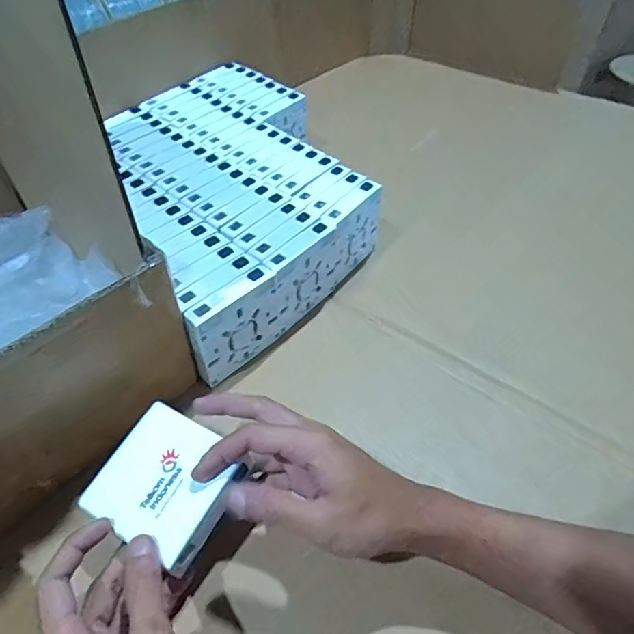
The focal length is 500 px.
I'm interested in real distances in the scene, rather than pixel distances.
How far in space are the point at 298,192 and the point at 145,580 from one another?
373mm

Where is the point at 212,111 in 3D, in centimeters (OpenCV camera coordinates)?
(-13.1, -26.0, 63.1)

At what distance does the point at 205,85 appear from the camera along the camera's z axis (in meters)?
0.679

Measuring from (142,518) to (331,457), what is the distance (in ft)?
0.428

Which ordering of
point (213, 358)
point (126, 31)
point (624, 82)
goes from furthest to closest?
point (624, 82) > point (126, 31) > point (213, 358)

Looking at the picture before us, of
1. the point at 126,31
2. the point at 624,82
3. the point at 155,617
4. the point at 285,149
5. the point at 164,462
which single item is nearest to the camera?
the point at 155,617

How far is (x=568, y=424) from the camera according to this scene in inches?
16.92

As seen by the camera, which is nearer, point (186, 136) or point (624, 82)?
point (186, 136)

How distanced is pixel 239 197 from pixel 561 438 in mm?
375

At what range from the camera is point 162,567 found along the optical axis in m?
0.305

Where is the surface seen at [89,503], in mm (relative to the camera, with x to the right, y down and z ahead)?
(-154, 126, 338)

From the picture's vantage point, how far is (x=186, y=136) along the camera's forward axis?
0.588 metres

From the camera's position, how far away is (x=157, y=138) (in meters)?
0.584

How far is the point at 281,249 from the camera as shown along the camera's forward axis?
0.459m

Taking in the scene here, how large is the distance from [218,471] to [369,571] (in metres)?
0.131

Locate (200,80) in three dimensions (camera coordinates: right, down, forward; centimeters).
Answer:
(-16.1, -32.6, 69.1)

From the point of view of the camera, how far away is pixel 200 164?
55.1cm

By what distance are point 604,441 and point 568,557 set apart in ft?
0.522

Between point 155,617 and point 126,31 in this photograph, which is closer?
point 155,617

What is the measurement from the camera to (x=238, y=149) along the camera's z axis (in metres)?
0.572

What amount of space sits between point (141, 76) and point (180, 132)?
157mm

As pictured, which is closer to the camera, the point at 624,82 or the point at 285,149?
the point at 285,149

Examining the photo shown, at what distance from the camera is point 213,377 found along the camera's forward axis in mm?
452
